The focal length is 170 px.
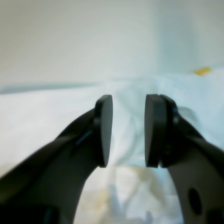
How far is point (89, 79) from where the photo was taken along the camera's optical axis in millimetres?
198

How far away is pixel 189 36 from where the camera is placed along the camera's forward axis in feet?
0.693

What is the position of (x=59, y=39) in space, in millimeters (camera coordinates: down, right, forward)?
(-81, -56, 197)

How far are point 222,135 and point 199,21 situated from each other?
156 millimetres

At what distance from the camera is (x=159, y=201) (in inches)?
7.55

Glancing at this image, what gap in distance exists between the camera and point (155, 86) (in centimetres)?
20.3

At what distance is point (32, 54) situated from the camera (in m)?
0.194

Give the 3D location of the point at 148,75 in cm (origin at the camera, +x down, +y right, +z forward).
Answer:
(-4.5, 4.5, 20.4)

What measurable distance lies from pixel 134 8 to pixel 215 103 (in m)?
0.158

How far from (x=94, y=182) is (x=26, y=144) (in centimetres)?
8.3

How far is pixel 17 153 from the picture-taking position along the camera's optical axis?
0.187 metres

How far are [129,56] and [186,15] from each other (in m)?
0.099

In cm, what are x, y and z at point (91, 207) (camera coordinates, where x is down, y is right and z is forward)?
(10.6, -2.2, 19.1)

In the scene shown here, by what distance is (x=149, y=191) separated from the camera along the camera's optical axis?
192 mm

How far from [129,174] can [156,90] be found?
104mm

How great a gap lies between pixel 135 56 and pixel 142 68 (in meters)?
0.017

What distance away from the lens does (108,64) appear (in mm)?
201

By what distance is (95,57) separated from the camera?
0.200 metres
